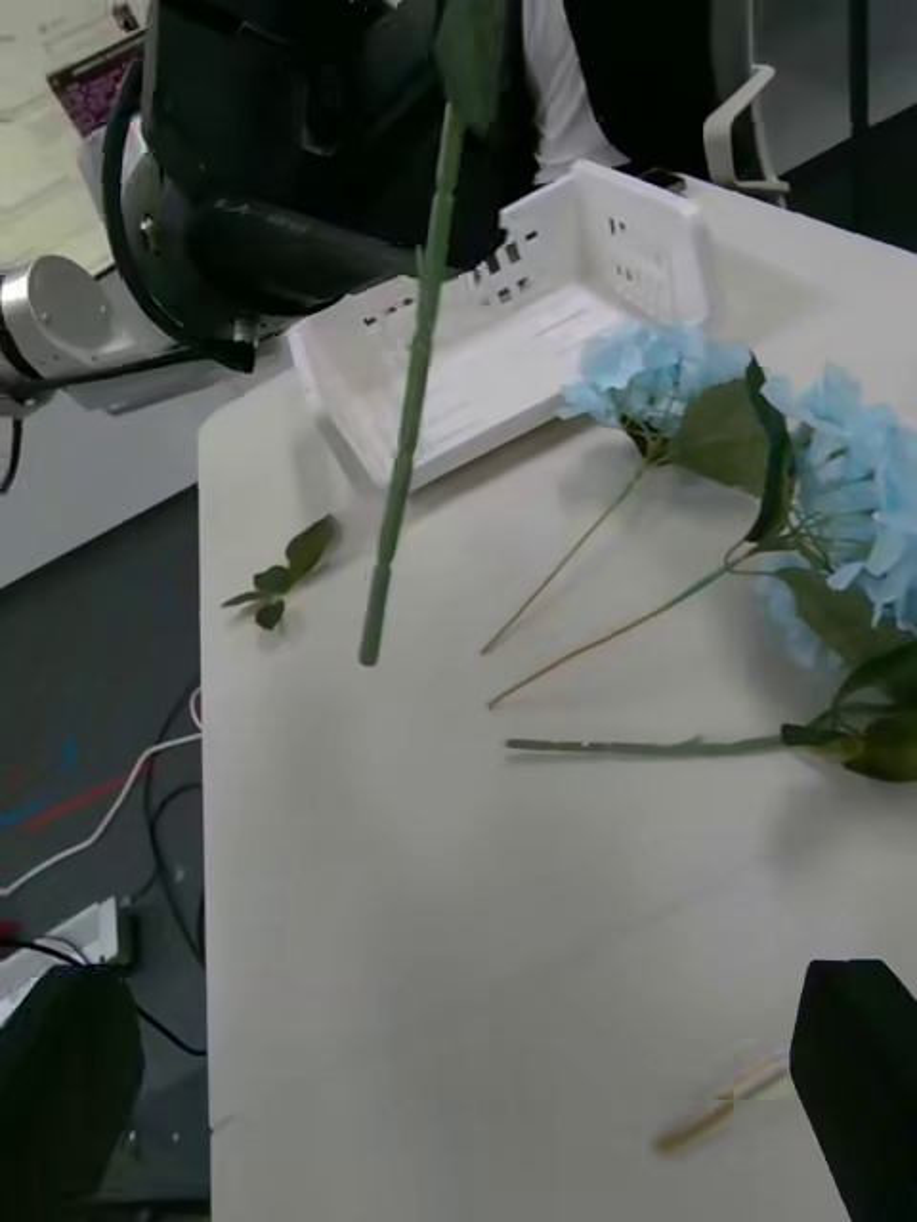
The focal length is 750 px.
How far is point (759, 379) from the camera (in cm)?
39.7
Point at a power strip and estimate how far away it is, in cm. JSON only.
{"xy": [100, 930], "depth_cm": 141.5}
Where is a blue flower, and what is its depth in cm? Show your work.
Location: (635, 371)
Opposite edges: (648, 423), (664, 327)
Size in the image = √((664 - 648)² + (423 - 327)²) = 97 px
Actual size ≈ 7.4 cm
Distance from the camera = focal length × actual size / size in the image = 750 × 7.4 / 97 = 57.2 cm
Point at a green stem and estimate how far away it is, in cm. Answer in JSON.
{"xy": [640, 468], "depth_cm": 59.2}
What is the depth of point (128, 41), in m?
1.644
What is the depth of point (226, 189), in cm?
21.8
